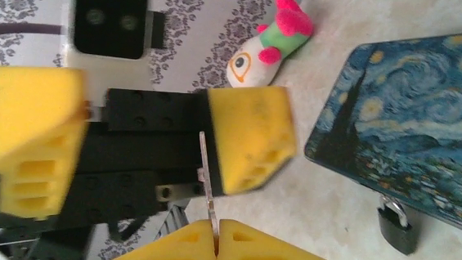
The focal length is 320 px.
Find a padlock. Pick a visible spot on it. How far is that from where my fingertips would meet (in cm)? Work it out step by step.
Where the fingertips would meet: pixel (214, 237), depth ≈ 9.3 cm
Padlock: pixel (399, 227), depth ≈ 25.4 cm
Ahead = object depth − fingertip depth = 25.4 − 9.3 = 16.1 cm
Right of the fingertips ≈ 14.9 cm
Down from the fingertips ≈ 5.4 cm
Distance = √(ahead² + right² + down²) = √(16.1² + 14.9² + 5.4²) = 22.6 cm
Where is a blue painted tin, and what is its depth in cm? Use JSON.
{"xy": [400, 129], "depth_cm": 24.0}
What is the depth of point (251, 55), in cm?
58.5
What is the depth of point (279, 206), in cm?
43.6
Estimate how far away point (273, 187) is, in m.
0.466
